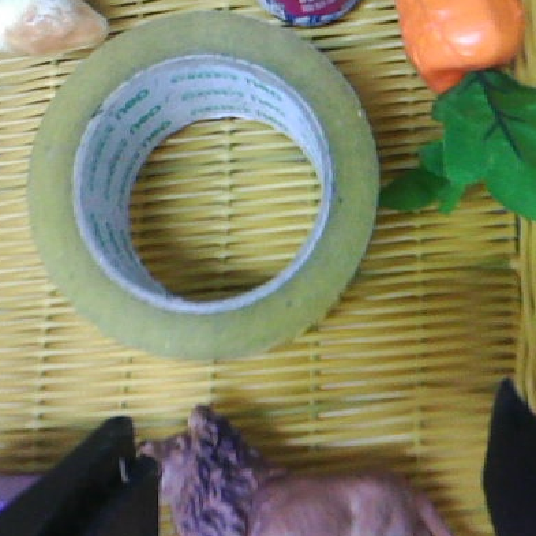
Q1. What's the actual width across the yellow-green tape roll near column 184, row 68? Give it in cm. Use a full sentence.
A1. The estimated width of the yellow-green tape roll near column 184, row 68 is 11.0 centimeters.

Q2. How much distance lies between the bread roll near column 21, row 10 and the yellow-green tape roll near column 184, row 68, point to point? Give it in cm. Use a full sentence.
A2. Going straight from the bread roll near column 21, row 10 to the yellow-green tape roll near column 184, row 68 covers 6.8 centimeters.

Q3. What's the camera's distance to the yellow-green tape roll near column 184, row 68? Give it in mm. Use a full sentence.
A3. The z-distance from the camera to the yellow-green tape roll near column 184, row 68 is 220 millimeters.

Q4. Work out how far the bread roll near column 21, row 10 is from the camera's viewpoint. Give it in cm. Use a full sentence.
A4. The bread roll near column 21, row 10 lies at roughly 23.8 centimeters from the camera.

